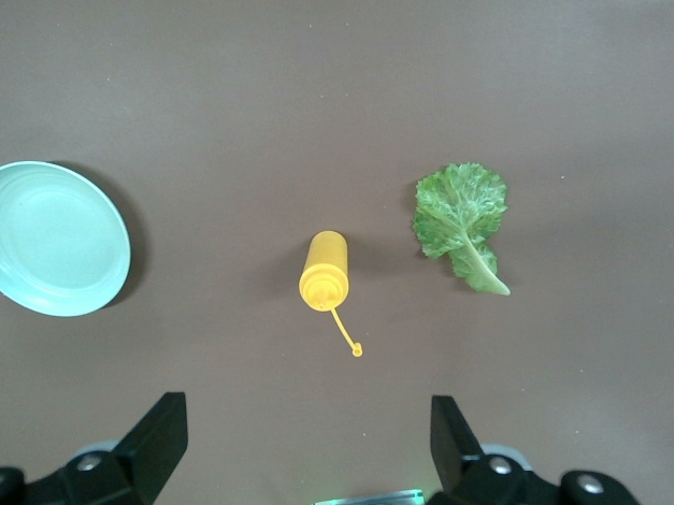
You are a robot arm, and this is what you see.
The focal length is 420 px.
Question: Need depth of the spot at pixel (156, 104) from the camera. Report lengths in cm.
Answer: 47.8

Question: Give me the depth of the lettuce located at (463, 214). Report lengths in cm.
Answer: 49.3

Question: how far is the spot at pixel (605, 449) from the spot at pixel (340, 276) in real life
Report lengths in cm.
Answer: 54.5

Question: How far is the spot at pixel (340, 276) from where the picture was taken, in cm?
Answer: 39.3

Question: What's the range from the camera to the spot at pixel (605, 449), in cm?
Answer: 62.5

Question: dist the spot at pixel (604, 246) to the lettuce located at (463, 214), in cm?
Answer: 19.6

